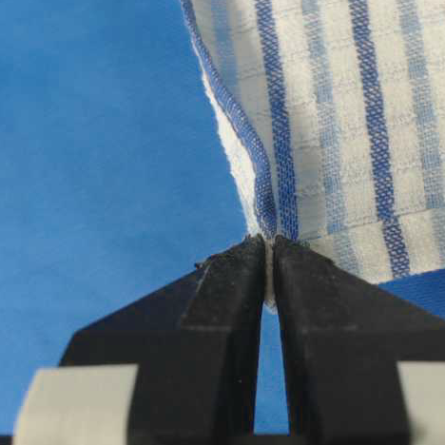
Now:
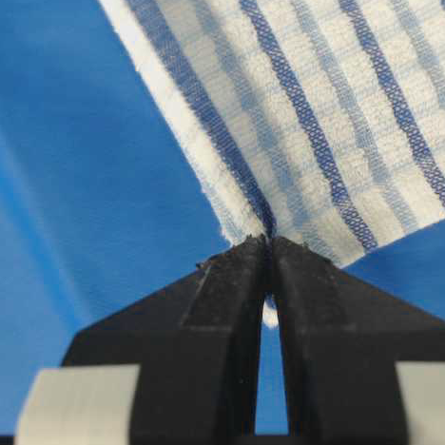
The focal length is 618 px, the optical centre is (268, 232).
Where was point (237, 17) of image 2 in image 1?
out of view
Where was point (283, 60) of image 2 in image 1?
out of view
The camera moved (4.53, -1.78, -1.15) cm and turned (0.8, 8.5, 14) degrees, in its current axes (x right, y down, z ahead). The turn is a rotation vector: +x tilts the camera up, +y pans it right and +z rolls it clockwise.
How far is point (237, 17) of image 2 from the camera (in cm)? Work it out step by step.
In image 1: out of view, so can't triangulate
Estimated depth: about 18.5 cm
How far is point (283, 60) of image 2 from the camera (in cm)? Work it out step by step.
In image 1: out of view, so can't triangulate
Estimated depth: about 18.5 cm
